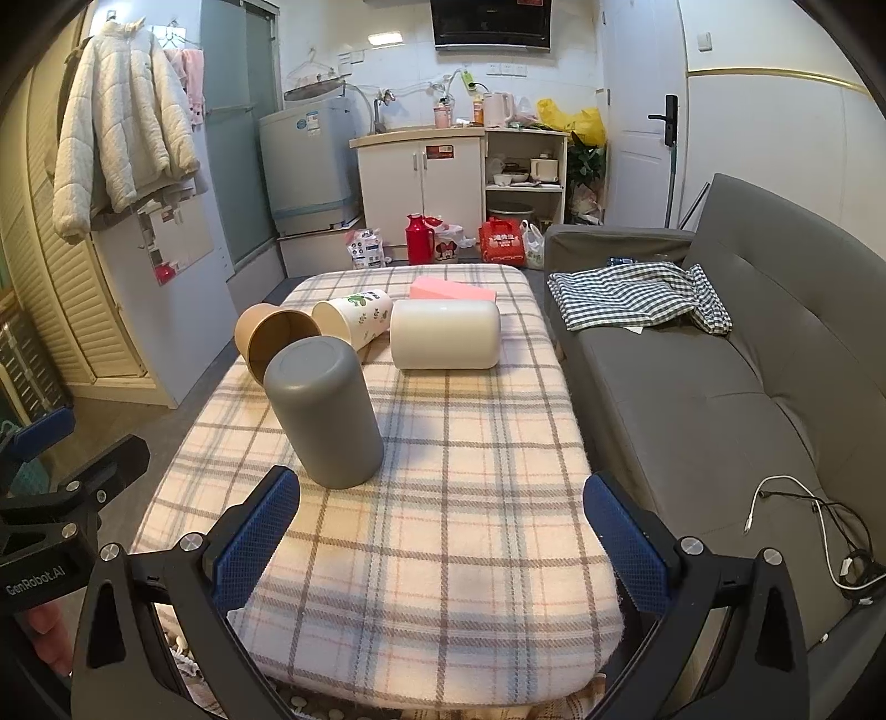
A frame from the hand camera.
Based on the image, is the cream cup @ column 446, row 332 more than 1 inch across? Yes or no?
yes

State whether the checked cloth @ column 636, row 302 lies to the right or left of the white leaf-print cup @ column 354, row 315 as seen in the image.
right

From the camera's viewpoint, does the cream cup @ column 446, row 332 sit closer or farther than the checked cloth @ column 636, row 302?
closer

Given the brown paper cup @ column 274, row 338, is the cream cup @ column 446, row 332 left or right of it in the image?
right

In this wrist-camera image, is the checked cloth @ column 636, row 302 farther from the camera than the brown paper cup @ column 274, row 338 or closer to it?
farther

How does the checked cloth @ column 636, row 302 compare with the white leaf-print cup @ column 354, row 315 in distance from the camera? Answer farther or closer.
farther

